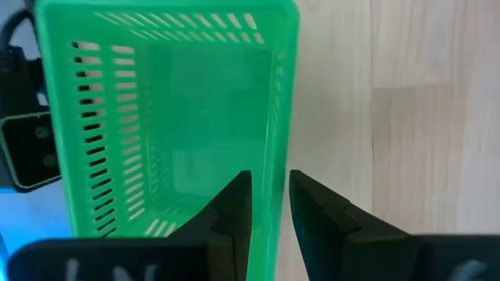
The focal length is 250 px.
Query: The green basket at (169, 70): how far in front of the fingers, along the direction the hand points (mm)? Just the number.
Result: 74
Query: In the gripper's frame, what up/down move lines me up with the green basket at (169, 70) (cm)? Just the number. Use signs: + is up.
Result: 4.0
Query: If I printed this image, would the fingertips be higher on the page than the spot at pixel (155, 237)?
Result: yes
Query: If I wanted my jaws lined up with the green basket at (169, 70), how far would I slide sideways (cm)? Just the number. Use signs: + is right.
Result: -6.3
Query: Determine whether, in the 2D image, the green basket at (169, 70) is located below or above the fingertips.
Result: above
